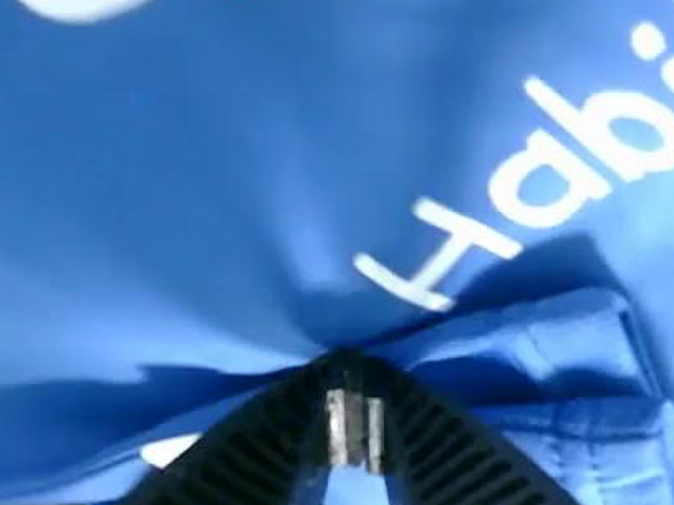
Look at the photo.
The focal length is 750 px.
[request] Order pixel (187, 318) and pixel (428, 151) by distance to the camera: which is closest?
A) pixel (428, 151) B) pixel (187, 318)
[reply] A
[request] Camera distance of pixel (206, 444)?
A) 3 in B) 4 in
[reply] B
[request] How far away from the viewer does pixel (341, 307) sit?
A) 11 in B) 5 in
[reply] B
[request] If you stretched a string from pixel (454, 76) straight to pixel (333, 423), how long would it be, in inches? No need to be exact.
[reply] 2 in
